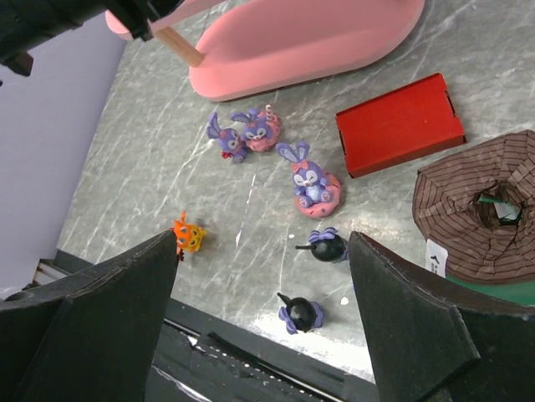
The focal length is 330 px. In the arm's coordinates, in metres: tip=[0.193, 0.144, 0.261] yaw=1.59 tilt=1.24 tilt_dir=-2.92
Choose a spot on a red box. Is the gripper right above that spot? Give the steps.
Red box: pixel (405, 125)
Where the gripper would land: (393, 278)
Gap right in the picture ≈ 0.037 m
Gap up in the picture ≈ 0.165 m
Picture right, in the arm's axes = (cos(yaw), sin(yaw)) = (cos(1.59), sin(1.59)) = (-0.019, 1.000)
Picture up, in the arm's axes = (-sin(yaw), cos(yaw)) = (-1.000, -0.019)
Move = gap right × picture right + gap up × picture up = 0.037 × (-0.019, 1.000) + 0.165 × (-1.000, -0.019) = (-0.166, 0.034) m
Goal = tip + move = (0.193, 0.144) + (-0.166, 0.034) = (0.027, 0.178) m
Distance to move = √((-0.166)² + 0.034²) = 0.169 m
Lined up (within 0.02 m)? 0.169 ≥ 0.02, so no
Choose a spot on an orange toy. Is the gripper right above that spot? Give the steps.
Orange toy: pixel (188, 234)
Where the gripper would land: (393, 278)
Gap right in the picture ≈ -0.262 m
Gap up in the picture ≈ 0.067 m
Picture right, in the arm's axes = (cos(yaw), sin(yaw)) = (cos(1.59), sin(1.59)) = (-0.019, 1.000)
Picture up, in the arm's axes = (-sin(yaw), cos(yaw)) = (-1.000, -0.019)
Move = gap right × picture right + gap up × picture up = -0.262 × (-0.019, 1.000) + 0.067 × (-1.000, -0.019) = (-0.062, -0.263) m
Goal = tip + move = (0.193, 0.144) + (-0.062, -0.263) = (0.131, -0.119) m
Distance to move = √((-0.062)² + (-0.263)²) = 0.270 m
Lined up (within 0.02 m)? 0.270 ≥ 0.02, so no
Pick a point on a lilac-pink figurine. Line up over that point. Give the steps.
Lilac-pink figurine: pixel (229, 140)
Where the gripper would land: (393, 278)
Gap right in the picture ≈ -0.198 m
Gap up in the picture ≈ 0.199 m
Picture right, in the arm's axes = (cos(yaw), sin(yaw)) = (cos(1.59), sin(1.59)) = (-0.019, 1.000)
Picture up, in the arm's axes = (-sin(yaw), cos(yaw)) = (-1.000, -0.019)
Move = gap right × picture right + gap up × picture up = -0.198 × (-0.019, 1.000) + 0.199 × (-1.000, -0.019) = (-0.195, -0.202) m
Goal = tip + move = (0.193, 0.144) + (-0.195, -0.202) = (-0.002, -0.058) m
Distance to move = √((-0.195)² + (-0.202)²) = 0.281 m
Lined up before moving (within 0.02 m)? 0.281 ≥ 0.02, so no
